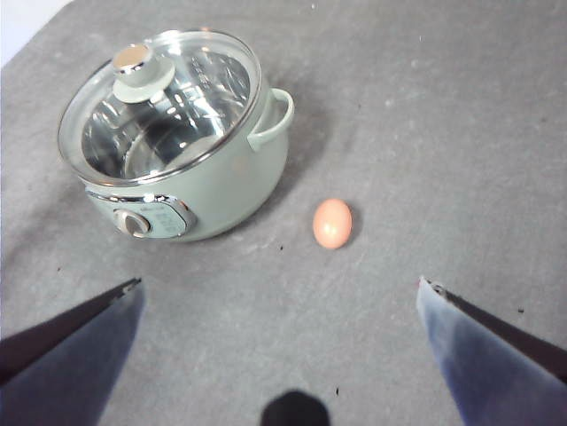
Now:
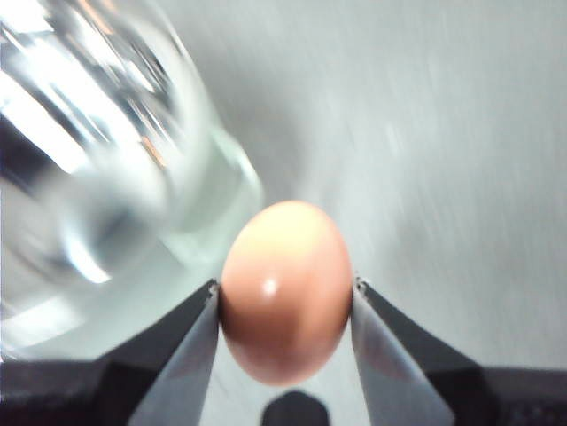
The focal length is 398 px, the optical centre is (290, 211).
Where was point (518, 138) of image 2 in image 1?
[467, 86]
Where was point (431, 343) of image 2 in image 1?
on the gripper
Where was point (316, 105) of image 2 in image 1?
[329, 91]
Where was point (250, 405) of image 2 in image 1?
[299, 260]
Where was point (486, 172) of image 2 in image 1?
[447, 109]
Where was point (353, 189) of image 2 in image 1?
[357, 133]
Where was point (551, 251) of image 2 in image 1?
[496, 146]
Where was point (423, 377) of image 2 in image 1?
on the gripper
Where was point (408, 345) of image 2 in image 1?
on the gripper
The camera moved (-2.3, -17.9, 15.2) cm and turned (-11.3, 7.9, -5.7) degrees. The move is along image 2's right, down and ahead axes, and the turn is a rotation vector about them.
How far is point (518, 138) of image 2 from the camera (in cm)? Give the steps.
Match in image 1: (467, 86)
Lens distortion: small
Without the rotation = (467, 86) rotated by (11.3, -7.9, 5.7) degrees = (431, 19)
Disparity in y = 19 - 138 = -119 px
Pixels from centre = 19 - 211 = -192 px
Depth = (focal length * move down - pixels from centre * move ahead) / disparity = (398 * (-17.9) - (-192) * 15.2) / (-119) = (-7124.2 - (-2918.4)) / (-119) = -4205.8 / (-119) = 35.3 cm
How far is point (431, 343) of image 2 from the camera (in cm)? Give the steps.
Match in image 1: it moves with the camera, so can't triangulate
Estimated depth: about 9.1 cm
